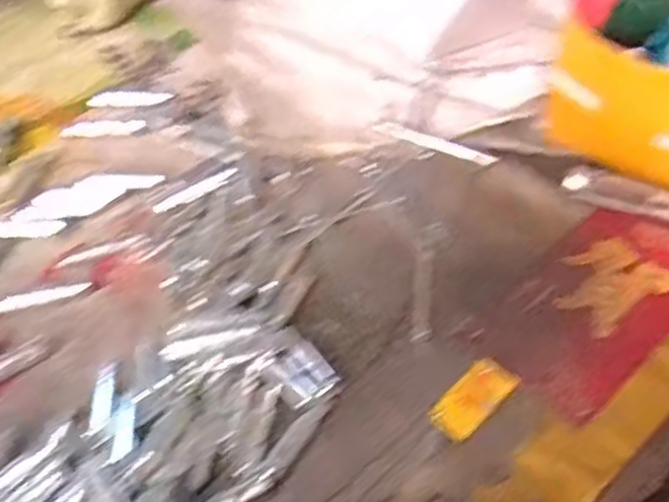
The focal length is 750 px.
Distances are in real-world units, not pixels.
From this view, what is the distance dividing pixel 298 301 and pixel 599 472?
0.19 meters

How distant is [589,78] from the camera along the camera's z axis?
0.45 metres

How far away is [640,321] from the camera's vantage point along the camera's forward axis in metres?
0.40

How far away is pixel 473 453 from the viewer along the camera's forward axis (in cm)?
36.8

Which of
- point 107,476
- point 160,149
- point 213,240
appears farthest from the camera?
point 160,149

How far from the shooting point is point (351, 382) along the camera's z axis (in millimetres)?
400

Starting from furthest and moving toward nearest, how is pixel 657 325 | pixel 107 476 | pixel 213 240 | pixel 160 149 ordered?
pixel 160 149, pixel 213 240, pixel 657 325, pixel 107 476

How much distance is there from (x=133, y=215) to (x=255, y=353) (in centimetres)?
14.5

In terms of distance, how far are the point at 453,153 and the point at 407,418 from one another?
0.20 m

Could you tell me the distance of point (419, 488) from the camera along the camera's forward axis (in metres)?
0.36

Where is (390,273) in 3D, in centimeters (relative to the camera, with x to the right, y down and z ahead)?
(3.4, 1.4, 45.0)

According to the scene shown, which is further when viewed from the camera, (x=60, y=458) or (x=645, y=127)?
(x=645, y=127)

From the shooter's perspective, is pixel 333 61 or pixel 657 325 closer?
pixel 657 325

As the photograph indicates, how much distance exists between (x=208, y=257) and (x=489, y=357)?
0.594 ft

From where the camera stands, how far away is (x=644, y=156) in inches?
17.88

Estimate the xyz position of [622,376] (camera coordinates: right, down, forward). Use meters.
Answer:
(0.153, 0.066, 0.382)

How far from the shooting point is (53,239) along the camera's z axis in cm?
49.4

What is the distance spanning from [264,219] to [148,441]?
162mm

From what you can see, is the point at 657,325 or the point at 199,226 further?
the point at 199,226

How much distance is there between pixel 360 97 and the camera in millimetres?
556

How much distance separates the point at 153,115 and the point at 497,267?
28.0cm

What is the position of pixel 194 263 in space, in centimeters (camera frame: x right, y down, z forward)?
(-8.4, 0.8, 46.3)

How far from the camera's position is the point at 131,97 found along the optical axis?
576mm
